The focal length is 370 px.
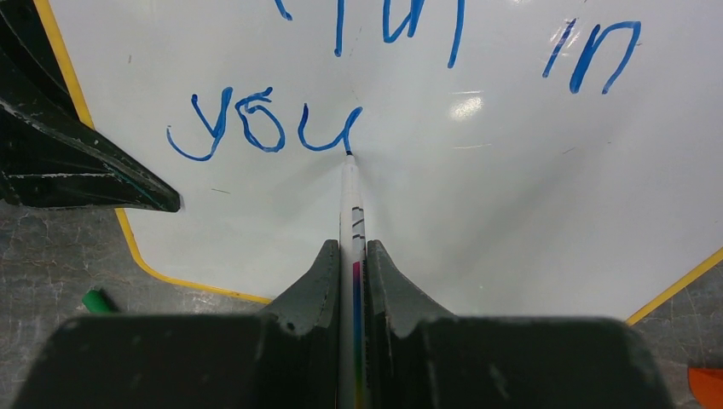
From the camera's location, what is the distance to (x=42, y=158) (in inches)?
7.63

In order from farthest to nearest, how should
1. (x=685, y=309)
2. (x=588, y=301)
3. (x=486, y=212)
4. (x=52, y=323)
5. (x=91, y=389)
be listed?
(x=685, y=309)
(x=52, y=323)
(x=588, y=301)
(x=486, y=212)
(x=91, y=389)

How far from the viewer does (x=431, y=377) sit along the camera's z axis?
1.43 inches

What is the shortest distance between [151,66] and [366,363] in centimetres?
15.7

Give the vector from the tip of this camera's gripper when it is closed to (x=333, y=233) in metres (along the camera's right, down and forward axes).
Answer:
(-0.014, -0.001, 0.073)

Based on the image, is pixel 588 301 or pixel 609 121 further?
pixel 588 301

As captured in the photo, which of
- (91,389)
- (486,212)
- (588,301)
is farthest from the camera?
(588,301)

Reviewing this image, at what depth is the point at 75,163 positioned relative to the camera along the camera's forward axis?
0.642 ft

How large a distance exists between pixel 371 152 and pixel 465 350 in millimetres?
153

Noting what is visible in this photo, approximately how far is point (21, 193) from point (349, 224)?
0.18 metres

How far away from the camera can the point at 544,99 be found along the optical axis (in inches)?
6.01

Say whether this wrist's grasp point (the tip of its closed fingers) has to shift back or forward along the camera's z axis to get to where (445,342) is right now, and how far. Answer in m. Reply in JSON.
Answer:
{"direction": "back", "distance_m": 0.114}

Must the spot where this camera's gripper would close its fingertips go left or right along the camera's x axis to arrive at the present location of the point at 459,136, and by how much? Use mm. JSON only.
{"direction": "right", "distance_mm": 47}

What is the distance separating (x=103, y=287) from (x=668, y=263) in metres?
0.39

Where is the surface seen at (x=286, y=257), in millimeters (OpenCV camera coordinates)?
(-48, 34, 243)

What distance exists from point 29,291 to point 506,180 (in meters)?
0.36

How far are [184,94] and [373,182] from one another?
10.0cm

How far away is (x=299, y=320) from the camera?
0.07 metres

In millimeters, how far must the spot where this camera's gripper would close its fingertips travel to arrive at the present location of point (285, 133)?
70

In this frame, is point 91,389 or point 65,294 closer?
point 91,389

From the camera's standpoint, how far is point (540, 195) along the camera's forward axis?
0.18 metres

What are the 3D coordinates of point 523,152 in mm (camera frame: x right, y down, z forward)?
(76, -25, 171)

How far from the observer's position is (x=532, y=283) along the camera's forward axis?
0.23 meters

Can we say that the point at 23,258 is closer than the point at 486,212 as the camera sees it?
No

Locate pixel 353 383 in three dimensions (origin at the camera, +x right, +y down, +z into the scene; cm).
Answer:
(-0.2, 4.5, 9.3)

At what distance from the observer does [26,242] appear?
29.2 centimetres

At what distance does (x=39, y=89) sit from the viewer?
0.572ft
